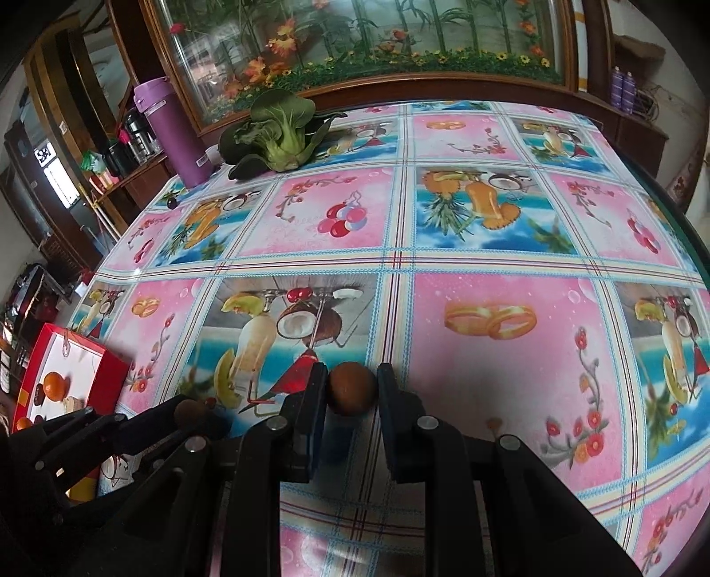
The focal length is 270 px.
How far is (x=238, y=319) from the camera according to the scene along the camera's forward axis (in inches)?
6.83

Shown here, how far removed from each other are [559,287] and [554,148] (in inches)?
9.65

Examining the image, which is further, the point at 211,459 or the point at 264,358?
the point at 264,358

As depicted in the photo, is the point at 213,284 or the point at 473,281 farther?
the point at 213,284

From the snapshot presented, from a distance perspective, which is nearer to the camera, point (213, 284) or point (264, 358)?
point (264, 358)

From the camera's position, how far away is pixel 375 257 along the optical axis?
178mm

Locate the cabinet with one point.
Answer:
[355, 40]

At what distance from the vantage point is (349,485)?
0.101m

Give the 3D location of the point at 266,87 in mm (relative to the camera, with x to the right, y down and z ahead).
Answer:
(-379, -950, 903)

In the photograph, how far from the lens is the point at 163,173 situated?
1.051 m

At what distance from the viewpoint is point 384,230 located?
7.63 inches

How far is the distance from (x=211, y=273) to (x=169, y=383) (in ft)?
0.330

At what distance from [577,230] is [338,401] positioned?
21.4 centimetres

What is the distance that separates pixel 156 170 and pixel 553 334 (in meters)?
1.604

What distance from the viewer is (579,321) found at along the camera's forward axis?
0.117m

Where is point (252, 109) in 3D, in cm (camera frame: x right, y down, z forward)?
(-11.2, -21.5, 23.9)

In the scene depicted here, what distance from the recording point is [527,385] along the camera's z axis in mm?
108

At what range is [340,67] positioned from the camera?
844mm
